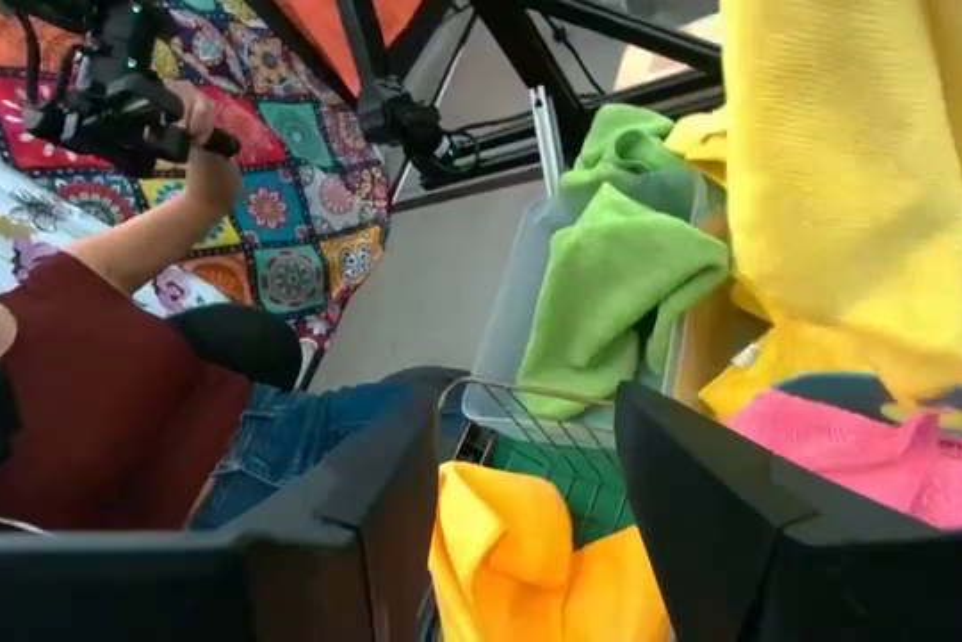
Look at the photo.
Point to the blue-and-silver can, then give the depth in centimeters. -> Not in this picture.
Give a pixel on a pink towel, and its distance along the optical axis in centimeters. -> <856, 452>, 26.6cm
